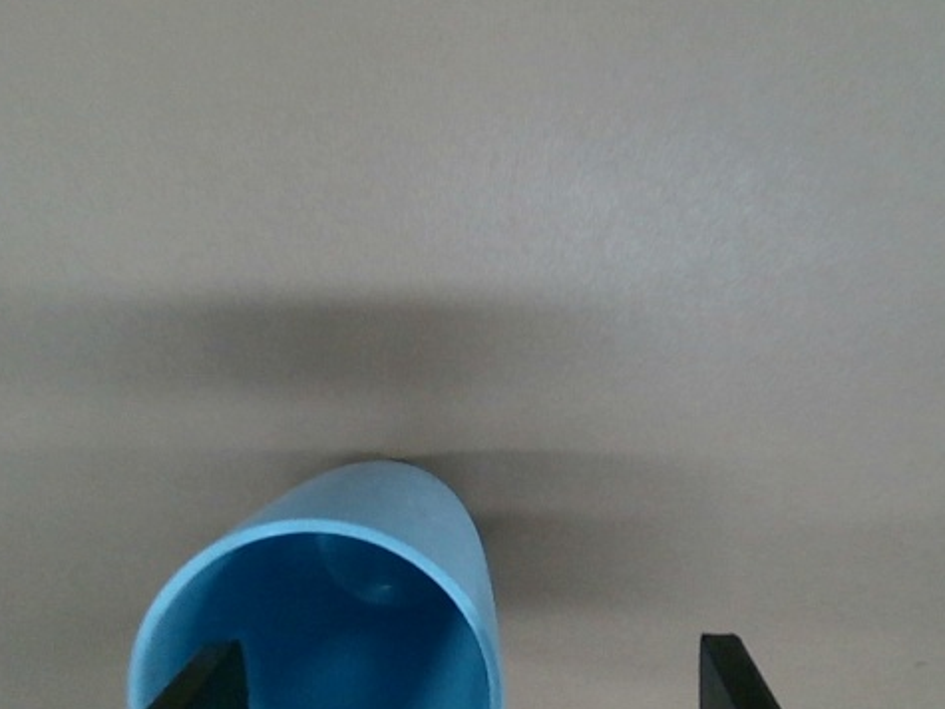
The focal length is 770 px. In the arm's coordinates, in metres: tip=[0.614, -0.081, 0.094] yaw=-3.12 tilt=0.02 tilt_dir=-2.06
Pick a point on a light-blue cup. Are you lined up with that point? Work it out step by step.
Light-blue cup: pixel (353, 592)
Spot straight below the gripper: (486, 522)
Error right in the image ~ -0.046 m
Error up in the image ~ -0.023 m
Image right, in the arm's axes = (cos(yaw), sin(yaw)) = (cos(-3.12), sin(-3.12)) = (-1.000, -0.022)
Image up, in the arm's axes = (-sin(yaw), cos(yaw)) = (0.022, -1.000)
Move = error right * image right + error up * image up = -0.046 * (-1.000, -0.022) + (-0.023) * (0.022, -1.000) = (0.045, 0.024) m
Target = tip + move = (0.614, -0.081) + (0.045, 0.024) = (0.659, -0.057) m
Length of the move = sqrt(0.045**2 + 0.024**2) = 0.051 m
Lined up (within 0.02 m)? 0.051 >= 0.02, so no
